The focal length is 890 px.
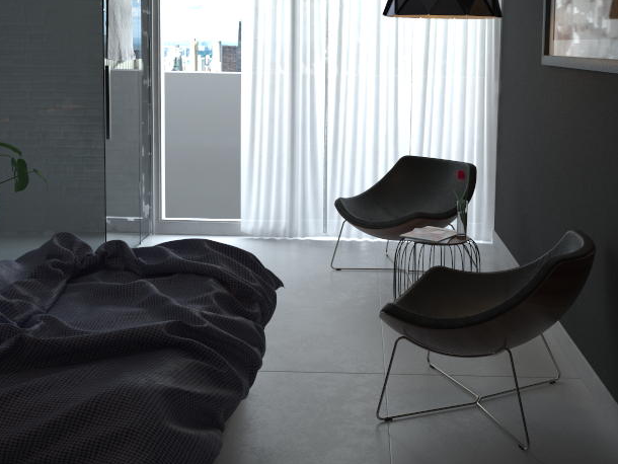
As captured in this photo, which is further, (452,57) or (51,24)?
(452,57)

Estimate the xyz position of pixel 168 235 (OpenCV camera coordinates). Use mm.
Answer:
(-1029, 20, 6663)

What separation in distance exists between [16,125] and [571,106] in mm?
3231

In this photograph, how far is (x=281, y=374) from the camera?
396 cm

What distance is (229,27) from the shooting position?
6415mm

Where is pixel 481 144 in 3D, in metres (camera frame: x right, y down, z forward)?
(1.23, -0.62, 6.32)

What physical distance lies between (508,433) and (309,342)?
4.13 ft

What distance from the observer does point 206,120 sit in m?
6.57

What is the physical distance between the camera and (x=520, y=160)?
17.9ft

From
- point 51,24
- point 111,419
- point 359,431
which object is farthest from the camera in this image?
point 51,24

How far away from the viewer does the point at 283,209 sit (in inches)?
258

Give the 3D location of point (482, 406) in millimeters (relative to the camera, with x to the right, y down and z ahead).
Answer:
(694, 693, 3615)

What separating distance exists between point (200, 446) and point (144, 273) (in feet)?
3.60

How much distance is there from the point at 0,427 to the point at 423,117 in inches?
174

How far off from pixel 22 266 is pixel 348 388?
139cm

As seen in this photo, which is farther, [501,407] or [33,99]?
[33,99]

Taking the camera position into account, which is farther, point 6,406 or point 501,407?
point 501,407

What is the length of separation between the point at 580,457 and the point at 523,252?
2271 mm

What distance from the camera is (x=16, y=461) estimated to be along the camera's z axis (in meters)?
2.36

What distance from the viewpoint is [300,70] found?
6.36 m

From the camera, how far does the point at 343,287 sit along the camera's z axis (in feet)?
17.5

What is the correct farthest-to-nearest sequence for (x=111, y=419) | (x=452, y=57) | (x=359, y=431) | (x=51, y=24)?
1. (x=452, y=57)
2. (x=51, y=24)
3. (x=359, y=431)
4. (x=111, y=419)

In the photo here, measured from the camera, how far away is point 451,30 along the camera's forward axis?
20.4 ft
